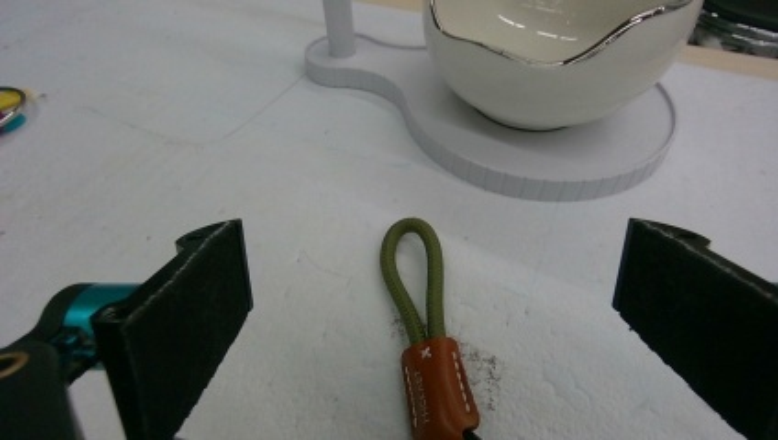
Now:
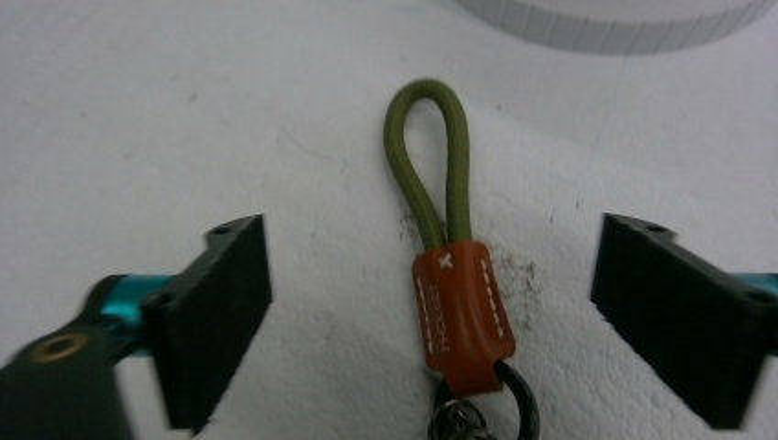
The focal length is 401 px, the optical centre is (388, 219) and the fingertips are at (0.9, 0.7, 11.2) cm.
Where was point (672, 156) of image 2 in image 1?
[595, 275]
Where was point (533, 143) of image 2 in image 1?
[491, 265]
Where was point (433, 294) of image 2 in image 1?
[417, 378]
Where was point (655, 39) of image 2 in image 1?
[575, 192]
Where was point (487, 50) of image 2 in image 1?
[457, 197]
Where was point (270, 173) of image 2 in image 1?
[292, 285]
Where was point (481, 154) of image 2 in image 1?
[453, 273]
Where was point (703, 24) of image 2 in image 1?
[606, 183]
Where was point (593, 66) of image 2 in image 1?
[534, 209]
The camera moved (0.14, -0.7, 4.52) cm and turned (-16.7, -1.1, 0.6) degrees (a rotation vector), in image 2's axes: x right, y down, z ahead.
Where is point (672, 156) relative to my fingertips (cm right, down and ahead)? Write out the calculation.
Same point in image 1: (595, 275)
Lens distortion: small
Without the rotation = (595, 275) rotated by (16.7, 1.1, -0.6) degrees = (605, 155)
Parallax in x = 605 − 672 = -67 px
Pixels from centre = 605 − 388 = 217 px
Depth = (focal length × move right − pixels from centre × move ahead) ÷ parallax = (401 × 0.14 − 217 × 4.52) ÷ (-67) = (56.14 − 980.84) ÷ (-67) = -924.7 ÷ (-67) = 13.8 cm
Right of the camera = (x − centre x) × depth ÷ focal length = (672 − 388) × 13.8 ÷ 401 = 9.8 cm
Down from the camera = (y − centre y) × depth ÷ focal length = (156 − 219) × 13.8 ÷ 401 = -2.2 cm
Offset = (right, down, depth) − fingertips = (9.8, -2.2, 13.8) − (0.9, 0.7, 11.2) = (8.9, -2.9, 2.6) cm
Between the fingers? no
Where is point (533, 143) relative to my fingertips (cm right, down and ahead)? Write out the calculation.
Same point in image 1: (491, 265)
Lens distortion: small
Without the rotation = (491, 265) rotated by (16.7, 1.1, -0.6) degrees = (500, 146)
Parallax in x = 500 − 533 = -33 px
Pixels from centre = 500 − 388 = 112 px
Depth = (focal length × move right − pixels from centre × move ahead) ÷ parallax = (401 × 0.14 − 112 × 4.52) ÷ (-33) = (56.14 − 506.24) ÷ (-33) = -450.1 ÷ (-33) = 13.6 cm
Right of the camera = (x − centre x) × depth ÷ focal length = (533 − 388) × 13.6 ÷ 401 = 4.9 cm
Down from the camera = (y − centre y) × depth ÷ focal length = (143 − 219) × 13.6 ÷ 401 = -2.6 cm
Offset = (right, down, depth) − fingertips = (4.9, -2.6, 13.6) − (0.9, 0.7, 11.2) = (4.0, -3.3, 2.4) cm
Between the fingers? no
